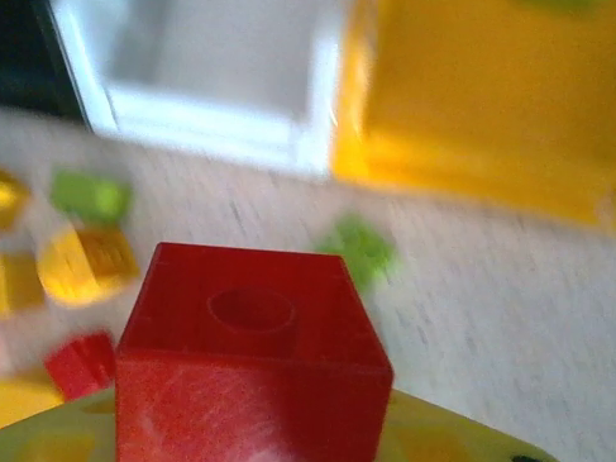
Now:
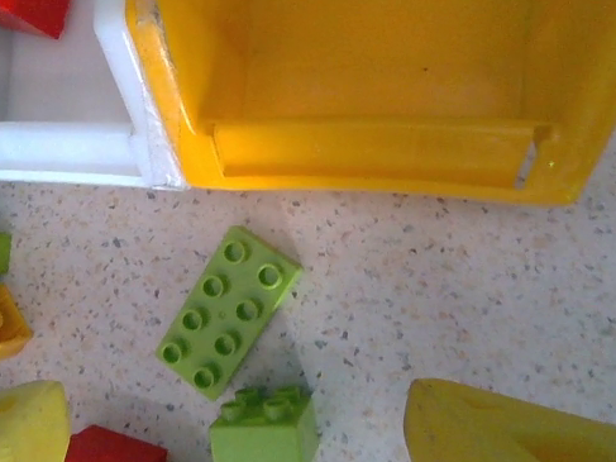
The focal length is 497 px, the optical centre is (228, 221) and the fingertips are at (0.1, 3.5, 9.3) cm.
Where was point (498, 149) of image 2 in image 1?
[584, 187]
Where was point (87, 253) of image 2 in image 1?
[206, 216]
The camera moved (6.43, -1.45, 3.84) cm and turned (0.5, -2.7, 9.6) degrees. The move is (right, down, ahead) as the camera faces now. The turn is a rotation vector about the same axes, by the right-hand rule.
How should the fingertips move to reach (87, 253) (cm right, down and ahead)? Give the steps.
Same point in image 1: (206, 216)
Lens distortion: small
Corrected for the turn = (206, 216) rotated by (-0.5, 2.7, -9.6) degrees = (229, 222)
Parallax in x = 229 - 87 = 142 px
Pixels from centre = 229 - 228 = 1 px
Depth = (focal length * move right - pixels from centre * move ahead) / parallax = (497 * 6.43 - 1 * 3.84) / 142 = (3195.71 - 3.84) / 142 = 3191.87 / 142 = 22.5 cm
Right of the camera = (x - centre x) * depth / focal length = (87 - 228) * 22.5 / 497 = -6.4 cm
Down from the camera = (y - centre y) * depth / focal length = (253 - 221) * 22.5 / 497 = 1.4 cm
Offset = (right, down, depth) - fingertips = (-6.4, 1.4, 22.5) - (0.1, 3.5, 9.3) = (-6.5, -2.1, 13.2) cm
Is that point where the fingertips would close? no
